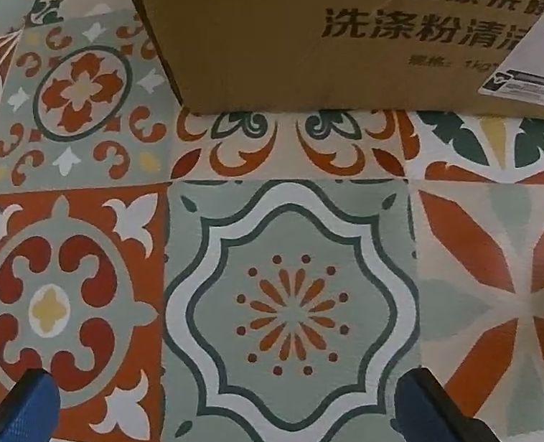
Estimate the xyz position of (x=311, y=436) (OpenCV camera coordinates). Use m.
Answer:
(0.015, 0.073, 0.138)

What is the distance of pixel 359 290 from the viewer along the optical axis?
154 mm

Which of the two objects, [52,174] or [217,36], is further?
[52,174]

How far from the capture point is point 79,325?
151 millimetres

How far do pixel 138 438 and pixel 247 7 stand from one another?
5.73 inches

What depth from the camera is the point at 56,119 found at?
0.589 ft

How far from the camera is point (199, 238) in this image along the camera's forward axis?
0.161 meters

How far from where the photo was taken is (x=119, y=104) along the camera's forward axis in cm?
18.0

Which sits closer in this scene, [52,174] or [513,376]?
[513,376]

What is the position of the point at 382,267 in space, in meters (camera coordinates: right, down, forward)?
(0.040, 0.017, 0.156)

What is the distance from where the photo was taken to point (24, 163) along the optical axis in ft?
0.567

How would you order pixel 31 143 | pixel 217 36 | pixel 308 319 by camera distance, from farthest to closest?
pixel 31 143, pixel 308 319, pixel 217 36

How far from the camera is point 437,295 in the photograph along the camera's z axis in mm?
153

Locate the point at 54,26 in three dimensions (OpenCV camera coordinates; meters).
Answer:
(-0.113, -0.106, 0.199)

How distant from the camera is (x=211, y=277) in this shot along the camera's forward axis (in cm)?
15.6

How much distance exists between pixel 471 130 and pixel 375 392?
0.378 ft

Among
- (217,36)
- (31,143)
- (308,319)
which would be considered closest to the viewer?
(217,36)

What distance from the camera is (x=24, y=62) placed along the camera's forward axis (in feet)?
0.630

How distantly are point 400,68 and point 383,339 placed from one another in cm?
9.5

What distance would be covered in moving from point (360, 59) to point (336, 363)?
0.104 metres

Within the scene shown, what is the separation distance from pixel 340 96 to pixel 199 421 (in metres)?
0.130

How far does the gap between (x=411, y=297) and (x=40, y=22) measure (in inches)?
8.99

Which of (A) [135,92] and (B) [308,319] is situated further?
(A) [135,92]
